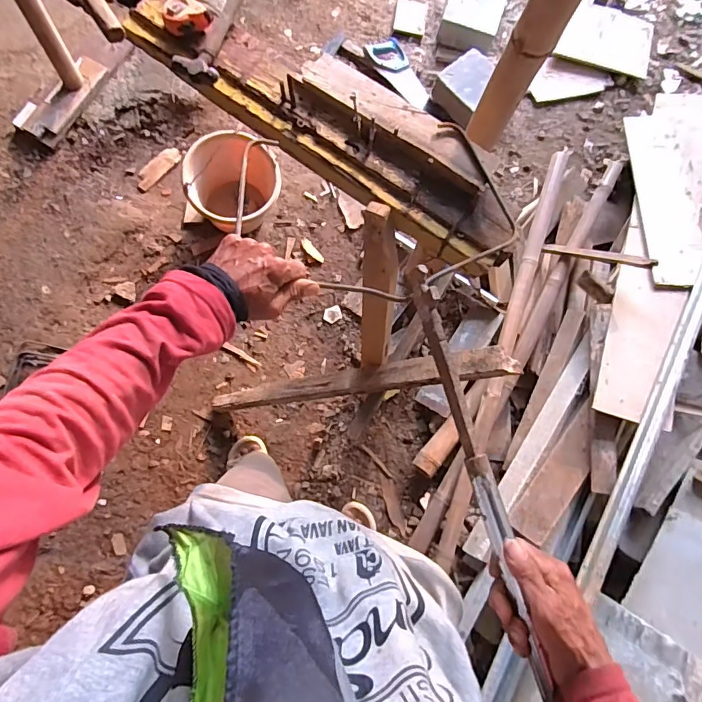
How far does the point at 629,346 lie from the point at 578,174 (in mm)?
740

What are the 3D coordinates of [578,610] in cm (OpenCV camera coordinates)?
(21.0, 23.9, 44.5)

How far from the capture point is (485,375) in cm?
97.5

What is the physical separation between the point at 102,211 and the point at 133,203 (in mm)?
105

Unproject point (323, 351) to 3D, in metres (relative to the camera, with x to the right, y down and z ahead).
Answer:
(-0.092, 0.000, 1.508)

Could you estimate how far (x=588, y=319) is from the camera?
4.599ft

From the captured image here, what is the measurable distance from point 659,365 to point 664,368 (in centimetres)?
2.9

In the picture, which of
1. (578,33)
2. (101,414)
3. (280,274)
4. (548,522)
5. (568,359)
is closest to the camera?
(101,414)

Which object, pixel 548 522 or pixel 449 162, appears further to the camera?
pixel 548 522

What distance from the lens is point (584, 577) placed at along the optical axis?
106.0cm

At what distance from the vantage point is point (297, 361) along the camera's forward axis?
4.898ft

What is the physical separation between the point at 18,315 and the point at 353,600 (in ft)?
5.217

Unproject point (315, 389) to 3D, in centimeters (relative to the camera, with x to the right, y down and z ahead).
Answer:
(-9.4, 10.0, 120.4)

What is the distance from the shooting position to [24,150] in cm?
157.3

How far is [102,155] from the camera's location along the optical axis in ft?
5.242

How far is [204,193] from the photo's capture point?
1.405 m

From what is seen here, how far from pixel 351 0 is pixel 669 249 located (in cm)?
157.8

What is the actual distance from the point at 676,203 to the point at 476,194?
1240mm

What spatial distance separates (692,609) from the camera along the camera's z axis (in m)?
1.094

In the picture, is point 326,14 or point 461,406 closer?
point 461,406

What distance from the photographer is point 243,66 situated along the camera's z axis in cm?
72.4

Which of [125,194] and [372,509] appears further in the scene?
[125,194]

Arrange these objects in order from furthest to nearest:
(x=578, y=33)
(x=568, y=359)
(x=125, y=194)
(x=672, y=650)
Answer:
(x=578, y=33) > (x=125, y=194) > (x=568, y=359) > (x=672, y=650)
